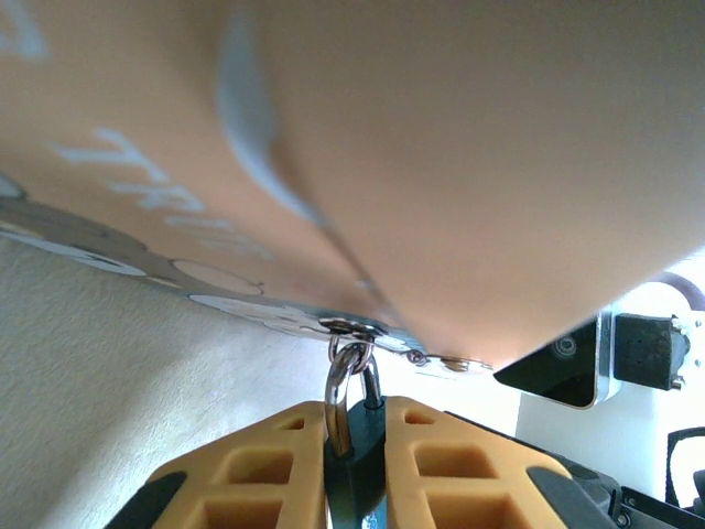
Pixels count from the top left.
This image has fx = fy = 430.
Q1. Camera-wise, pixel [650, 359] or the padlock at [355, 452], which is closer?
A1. the padlock at [355, 452]

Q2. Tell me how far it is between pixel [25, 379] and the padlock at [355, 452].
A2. 5.4 cm

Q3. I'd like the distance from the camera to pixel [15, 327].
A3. 6.4 cm

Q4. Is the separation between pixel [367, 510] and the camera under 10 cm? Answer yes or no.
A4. yes

